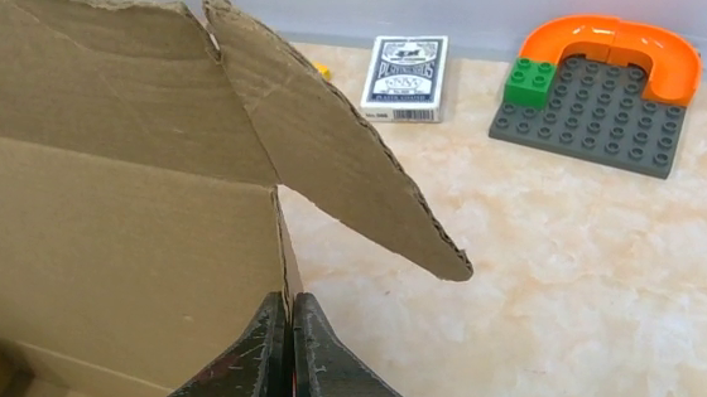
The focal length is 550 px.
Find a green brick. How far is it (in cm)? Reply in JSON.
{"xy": [532, 76], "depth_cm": 42.5}
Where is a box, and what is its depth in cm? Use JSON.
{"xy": [405, 78], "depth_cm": 46.3}
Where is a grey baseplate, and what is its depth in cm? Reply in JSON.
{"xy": [599, 125], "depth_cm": 40.8}
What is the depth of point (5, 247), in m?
0.230
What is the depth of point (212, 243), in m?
0.167
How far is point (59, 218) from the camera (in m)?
0.194
